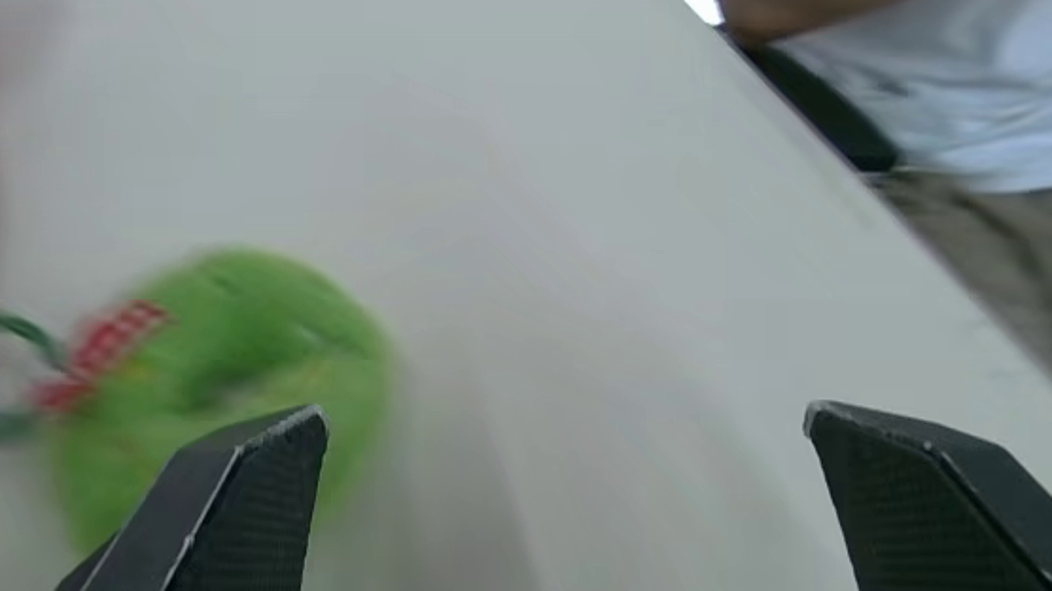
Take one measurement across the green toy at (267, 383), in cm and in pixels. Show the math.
Real size ≈ 6.1 cm
Endpoints: (54, 417), (389, 365)
Apparent size = √((389 − 54)² + (417 − 365)²) = 339 px
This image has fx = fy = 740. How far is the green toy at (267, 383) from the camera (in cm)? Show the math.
Depth = focal length × real size / apparent size = 740 × 6.1 / 339 = 13.3 cm
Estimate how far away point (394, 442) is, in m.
0.14
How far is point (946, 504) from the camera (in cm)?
7.1
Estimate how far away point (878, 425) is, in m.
0.09
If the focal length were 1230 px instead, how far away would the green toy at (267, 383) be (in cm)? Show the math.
Depth = focal length × real size / apparent size = 1230 × 6.1 / 339 = 22.1 cm
